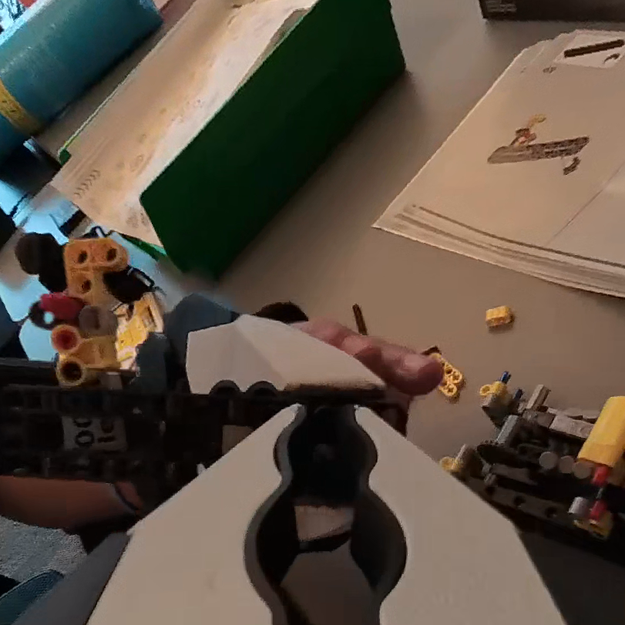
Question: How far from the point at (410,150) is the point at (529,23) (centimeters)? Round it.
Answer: 14 cm.

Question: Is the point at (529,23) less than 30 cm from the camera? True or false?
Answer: False.

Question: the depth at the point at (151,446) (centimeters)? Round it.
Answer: 15 cm.

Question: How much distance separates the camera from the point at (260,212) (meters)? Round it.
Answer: 0.60 m.

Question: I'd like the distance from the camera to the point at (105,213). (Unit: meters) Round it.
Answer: 0.66 m.

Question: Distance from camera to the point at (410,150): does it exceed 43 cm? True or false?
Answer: True.

